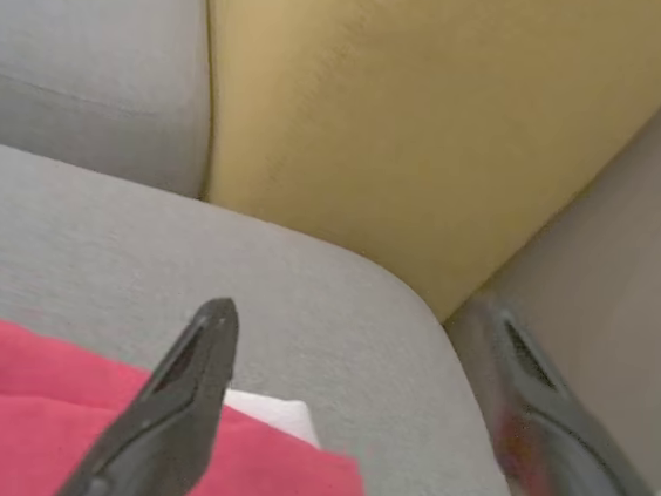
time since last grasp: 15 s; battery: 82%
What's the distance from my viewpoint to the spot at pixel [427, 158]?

Around 46.7 centimetres.

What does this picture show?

It shows my two gripper fingers over a grey sofa seat, with a red cloth and something white on it and a yellow cushion behind.

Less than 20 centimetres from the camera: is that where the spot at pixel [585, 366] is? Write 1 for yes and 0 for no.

0

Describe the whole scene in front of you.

I'm looking at what seems to be a grey upholstered sofa, with a mustard-yellow cushion leaning in the corner. A red cloth lies on the seat at the lower left, with a bit of something white poking out beside it. My dark gripper fingers are spread apart at the bottom of the view.

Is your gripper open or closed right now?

My gripper is open.

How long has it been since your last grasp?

It has been 15 seconds since my last grasp.

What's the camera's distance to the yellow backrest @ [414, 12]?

Around 38.2 centimetres.

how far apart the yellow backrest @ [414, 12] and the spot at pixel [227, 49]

Around 22.1 centimetres.

